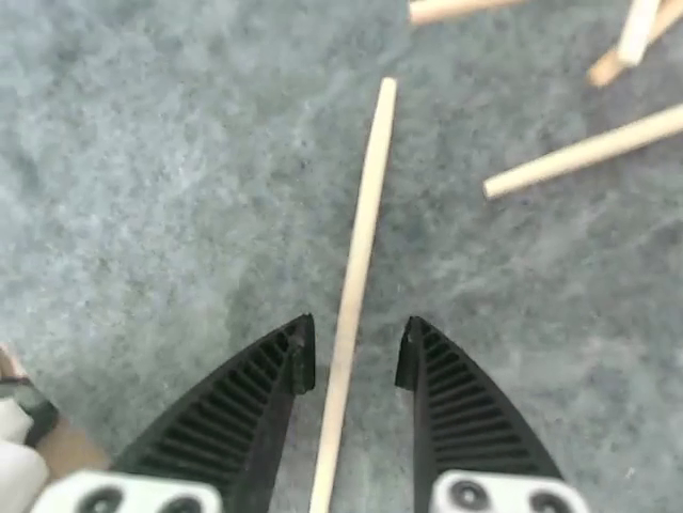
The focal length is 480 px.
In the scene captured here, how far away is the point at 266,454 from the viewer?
0.094 m

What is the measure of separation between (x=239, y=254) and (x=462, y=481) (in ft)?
0.292

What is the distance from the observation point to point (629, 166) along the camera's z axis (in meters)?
0.131

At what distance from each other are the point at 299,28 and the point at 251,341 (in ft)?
0.294

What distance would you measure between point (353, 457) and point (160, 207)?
0.093 metres

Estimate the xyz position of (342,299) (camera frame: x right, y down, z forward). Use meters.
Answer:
(-0.003, 0.012, 0.140)

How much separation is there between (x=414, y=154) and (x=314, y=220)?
0.034 m

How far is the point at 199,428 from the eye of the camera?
0.090 m

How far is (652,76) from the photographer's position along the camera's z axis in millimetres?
129

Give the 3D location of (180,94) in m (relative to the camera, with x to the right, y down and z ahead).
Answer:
(-0.049, -0.046, 0.137)

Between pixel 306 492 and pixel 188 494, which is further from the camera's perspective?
pixel 306 492

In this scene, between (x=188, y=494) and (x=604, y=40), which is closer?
(x=188, y=494)

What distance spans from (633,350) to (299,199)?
103 mm

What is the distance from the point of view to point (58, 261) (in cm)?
14.3

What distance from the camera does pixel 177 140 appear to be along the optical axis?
138mm

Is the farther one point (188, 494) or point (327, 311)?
point (327, 311)

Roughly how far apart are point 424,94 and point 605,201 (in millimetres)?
58

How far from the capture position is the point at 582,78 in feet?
0.426

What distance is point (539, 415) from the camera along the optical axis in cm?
14.0

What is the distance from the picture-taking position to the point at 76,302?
0.144 meters

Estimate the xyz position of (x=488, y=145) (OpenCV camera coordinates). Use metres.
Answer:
(0.037, -0.031, 0.133)
